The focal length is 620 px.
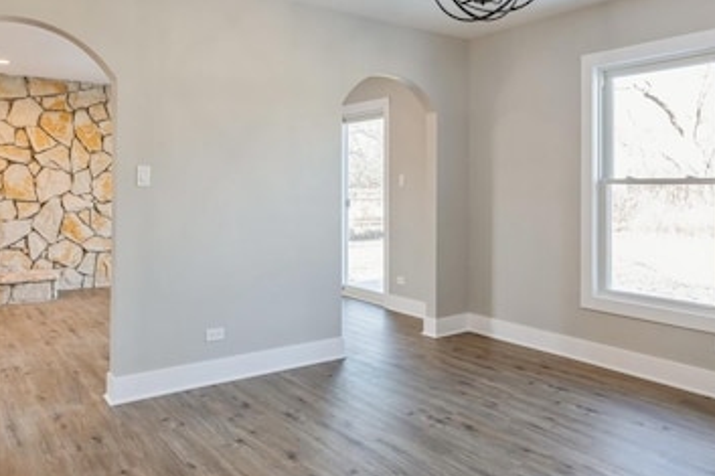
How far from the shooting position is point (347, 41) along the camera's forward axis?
4.80 m

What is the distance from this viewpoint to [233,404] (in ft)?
13.2

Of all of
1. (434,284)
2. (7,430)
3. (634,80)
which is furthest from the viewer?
(434,284)

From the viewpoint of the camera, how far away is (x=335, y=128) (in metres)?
4.77

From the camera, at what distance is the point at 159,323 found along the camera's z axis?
415 cm

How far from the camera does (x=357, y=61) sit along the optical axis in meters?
4.88

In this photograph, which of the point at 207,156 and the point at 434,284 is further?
the point at 434,284

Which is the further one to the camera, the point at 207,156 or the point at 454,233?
the point at 454,233

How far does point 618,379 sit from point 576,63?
2.39 m

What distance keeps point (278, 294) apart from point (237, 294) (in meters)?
0.33

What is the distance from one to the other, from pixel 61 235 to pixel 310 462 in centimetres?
575

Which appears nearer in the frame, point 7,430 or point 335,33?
point 7,430

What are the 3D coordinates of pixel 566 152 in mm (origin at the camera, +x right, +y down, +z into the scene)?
(1682, -696, 4894)

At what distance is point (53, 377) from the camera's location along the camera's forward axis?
452 centimetres

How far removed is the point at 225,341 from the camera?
4.45m

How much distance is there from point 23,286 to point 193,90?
4.27 m

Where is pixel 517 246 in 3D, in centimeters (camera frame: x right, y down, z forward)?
(139, 5, 537)

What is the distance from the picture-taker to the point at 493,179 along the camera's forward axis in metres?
5.53

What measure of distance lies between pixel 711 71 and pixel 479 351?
2724mm

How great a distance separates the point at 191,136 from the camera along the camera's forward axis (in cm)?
416

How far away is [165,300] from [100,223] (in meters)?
4.35

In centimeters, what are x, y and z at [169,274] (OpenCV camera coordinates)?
(-125, 23, 416)

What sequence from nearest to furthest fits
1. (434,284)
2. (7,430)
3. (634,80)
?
1. (7,430)
2. (634,80)
3. (434,284)
